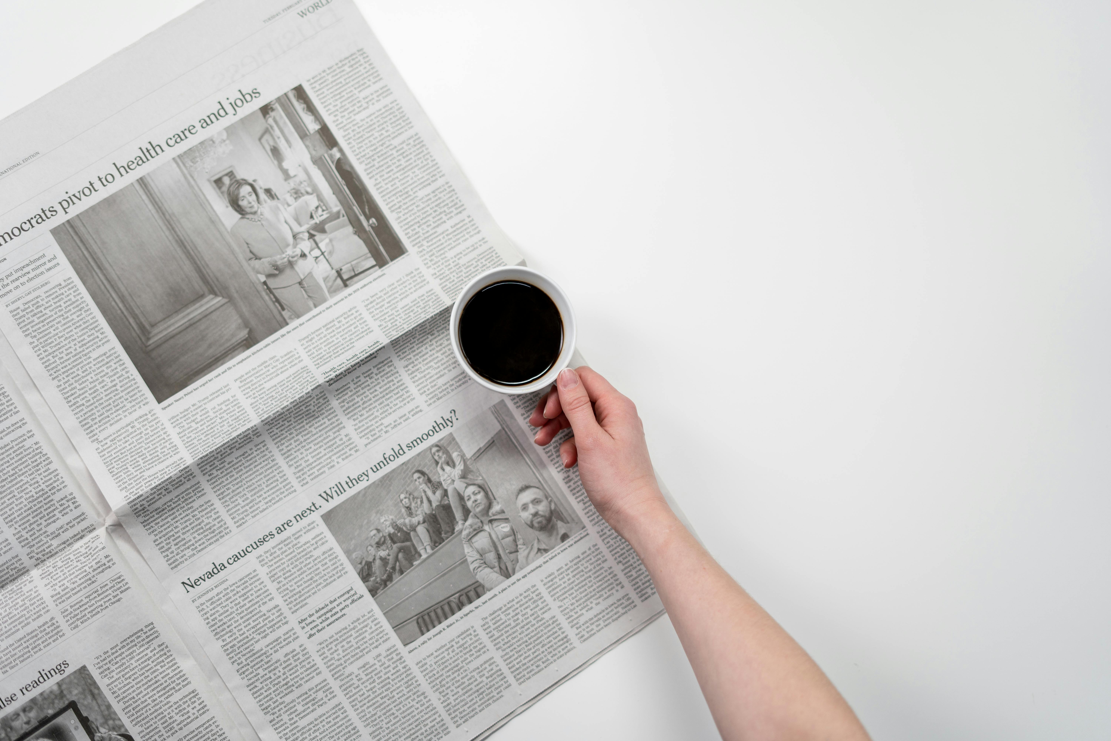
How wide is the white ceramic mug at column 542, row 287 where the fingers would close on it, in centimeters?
about 8.7 cm

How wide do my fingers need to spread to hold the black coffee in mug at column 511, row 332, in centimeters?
about 7.2 cm

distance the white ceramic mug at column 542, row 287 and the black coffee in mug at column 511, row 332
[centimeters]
about 3.8 cm

